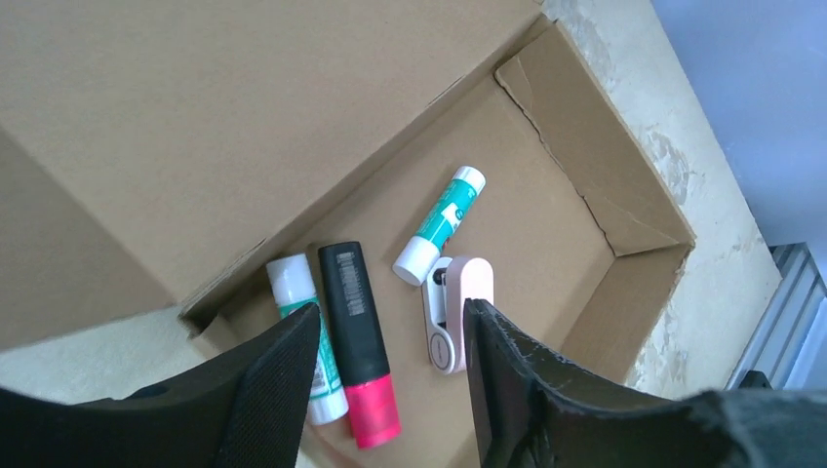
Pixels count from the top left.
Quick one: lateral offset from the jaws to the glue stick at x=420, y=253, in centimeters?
That's 0.8 cm right.
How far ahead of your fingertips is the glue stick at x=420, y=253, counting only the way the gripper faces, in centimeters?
Something like 7.1 cm.
